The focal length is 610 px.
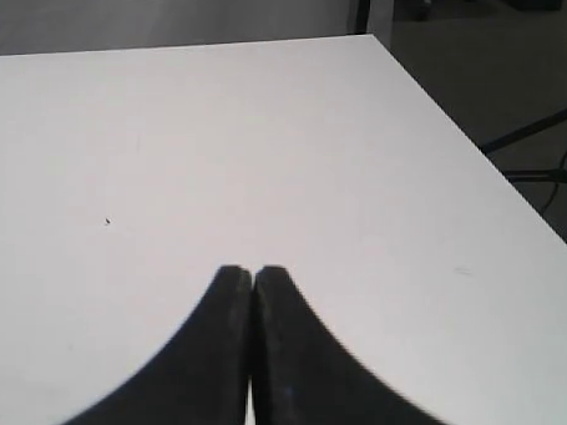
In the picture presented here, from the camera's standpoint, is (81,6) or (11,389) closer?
(11,389)

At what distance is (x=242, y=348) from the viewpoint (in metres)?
0.088

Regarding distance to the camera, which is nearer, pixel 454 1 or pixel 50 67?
pixel 50 67

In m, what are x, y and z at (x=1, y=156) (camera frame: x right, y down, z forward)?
(-0.220, -0.044, 0.468)

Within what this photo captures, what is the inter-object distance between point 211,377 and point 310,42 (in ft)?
2.056

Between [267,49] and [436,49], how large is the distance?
1833 millimetres

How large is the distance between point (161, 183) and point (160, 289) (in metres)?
0.108

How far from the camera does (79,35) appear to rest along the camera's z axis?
3.360 ft

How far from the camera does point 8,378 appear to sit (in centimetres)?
31.5

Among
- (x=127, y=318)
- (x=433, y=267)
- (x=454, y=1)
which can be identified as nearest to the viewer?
(x=127, y=318)

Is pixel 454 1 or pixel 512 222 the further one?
pixel 454 1

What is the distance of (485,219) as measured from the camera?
43.7 centimetres

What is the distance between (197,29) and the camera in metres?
1.087

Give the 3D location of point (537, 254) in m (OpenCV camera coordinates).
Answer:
(0.163, 0.026, 0.412)

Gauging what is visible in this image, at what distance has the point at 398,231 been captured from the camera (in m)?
0.422

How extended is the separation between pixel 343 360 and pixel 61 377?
0.273 m

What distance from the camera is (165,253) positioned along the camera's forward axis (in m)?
0.393

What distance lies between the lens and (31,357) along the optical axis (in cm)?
32.6

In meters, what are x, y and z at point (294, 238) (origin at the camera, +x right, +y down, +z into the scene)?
(0.007, 0.017, 0.411)

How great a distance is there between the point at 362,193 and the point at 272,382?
0.384 m

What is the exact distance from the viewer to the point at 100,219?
0.415 m

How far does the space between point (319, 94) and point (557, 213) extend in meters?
1.169

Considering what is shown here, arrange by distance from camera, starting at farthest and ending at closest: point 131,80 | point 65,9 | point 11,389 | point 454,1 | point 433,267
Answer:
point 454,1, point 65,9, point 131,80, point 433,267, point 11,389
